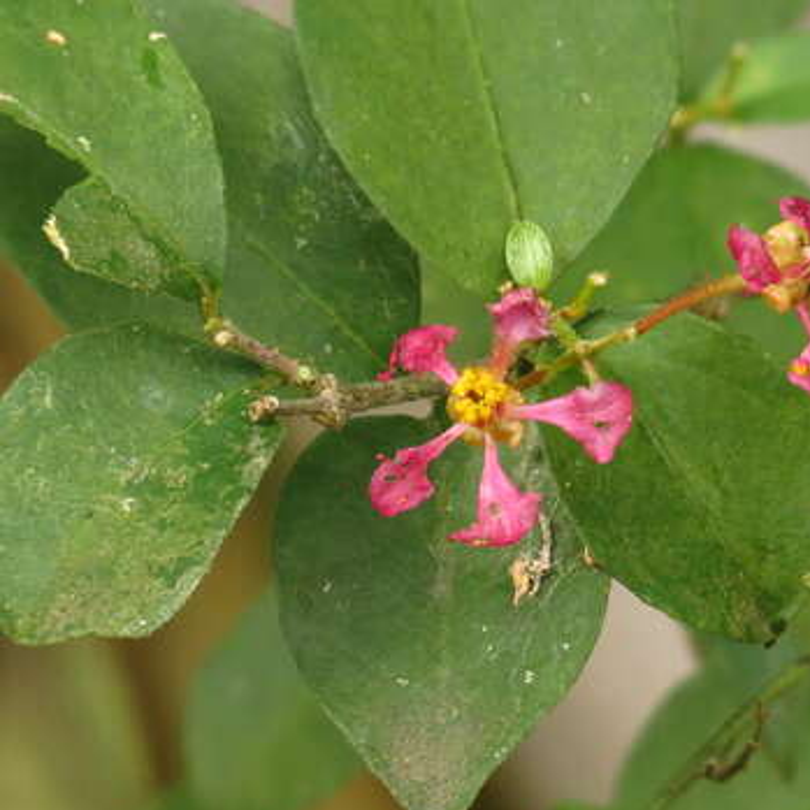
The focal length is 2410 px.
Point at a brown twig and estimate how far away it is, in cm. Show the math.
Pixel: (349, 400)
Edge pixels: (249, 414), (444, 386)
Apparent size = √((444 − 249)² + (414 − 386)²) = 197 px
Physical size ≈ 1.3 cm
Depth = focal length × physical size / apparent size = 2410 × 1.3 / 197 = 15.9 cm
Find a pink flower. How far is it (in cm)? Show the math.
Pixel: (495, 421)
Edge pixels: (384, 514), (548, 335)
Apparent size = √((548 − 384)² + (514 − 335)²) = 243 px
Physical size ≈ 1.6 cm
Depth = focal length × physical size / apparent size = 2410 × 1.6 / 243 = 15.9 cm
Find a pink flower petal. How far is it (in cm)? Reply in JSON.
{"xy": [588, 416], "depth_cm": 16.1}
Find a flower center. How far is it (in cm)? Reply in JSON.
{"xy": [479, 398], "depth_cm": 16.3}
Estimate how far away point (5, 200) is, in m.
0.169
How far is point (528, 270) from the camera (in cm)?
16.8
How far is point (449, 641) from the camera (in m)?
0.166
